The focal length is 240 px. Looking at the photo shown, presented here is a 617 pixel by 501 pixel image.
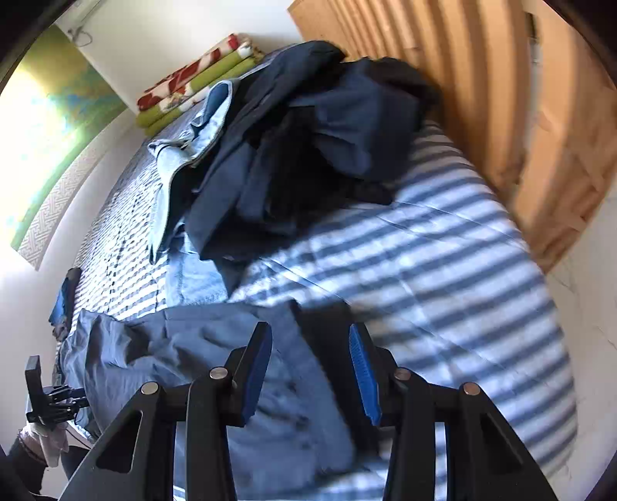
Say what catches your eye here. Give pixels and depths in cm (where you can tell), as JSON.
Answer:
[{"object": "striped cover", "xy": [443, 289], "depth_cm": 14.8}, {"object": "pants", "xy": [185, 347]}]

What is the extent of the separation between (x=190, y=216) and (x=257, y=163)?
0.088 meters

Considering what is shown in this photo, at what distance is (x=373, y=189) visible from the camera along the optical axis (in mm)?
193

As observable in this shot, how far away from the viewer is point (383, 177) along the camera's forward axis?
17.1cm

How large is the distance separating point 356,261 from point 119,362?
0.986 ft

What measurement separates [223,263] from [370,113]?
0.590 feet

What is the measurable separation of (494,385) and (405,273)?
105mm

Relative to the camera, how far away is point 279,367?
151mm

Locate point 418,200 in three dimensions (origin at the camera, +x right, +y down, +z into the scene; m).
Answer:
(0.095, -0.060, 0.188)

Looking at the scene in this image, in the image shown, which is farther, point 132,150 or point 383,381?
point 132,150

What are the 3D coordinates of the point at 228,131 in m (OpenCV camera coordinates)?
(-0.077, -0.131, 0.191)

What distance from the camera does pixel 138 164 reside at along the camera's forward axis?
915 millimetres

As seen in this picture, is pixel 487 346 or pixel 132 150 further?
pixel 132 150

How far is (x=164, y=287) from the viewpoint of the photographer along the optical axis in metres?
0.276

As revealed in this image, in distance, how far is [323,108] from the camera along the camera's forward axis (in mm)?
153

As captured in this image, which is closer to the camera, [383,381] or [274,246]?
[383,381]

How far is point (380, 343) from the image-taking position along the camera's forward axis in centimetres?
15.0

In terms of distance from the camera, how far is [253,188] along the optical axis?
170mm
